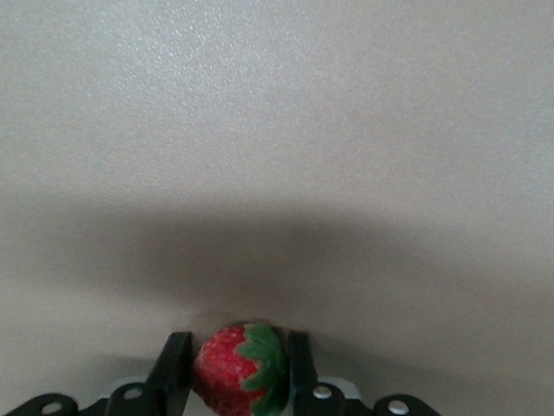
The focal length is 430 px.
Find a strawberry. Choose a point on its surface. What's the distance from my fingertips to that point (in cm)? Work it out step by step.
Where the fingertips would meet: pixel (237, 359), depth ≈ 16.4 cm
Strawberry: pixel (242, 364), depth ≈ 12.8 cm
Ahead = object depth - fingertip depth = 12.8 - 16.4 = -3.6 cm
Right of the fingertips ≈ 0.4 cm
Down from the fingertips ≈ -1.2 cm
Total distance = √(ahead² + right² + down²) = √((-3.6)² + 0.4² + (-1.2)²) = 3.8 cm
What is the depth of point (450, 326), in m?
0.155
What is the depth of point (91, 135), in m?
0.138
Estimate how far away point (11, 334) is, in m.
0.143
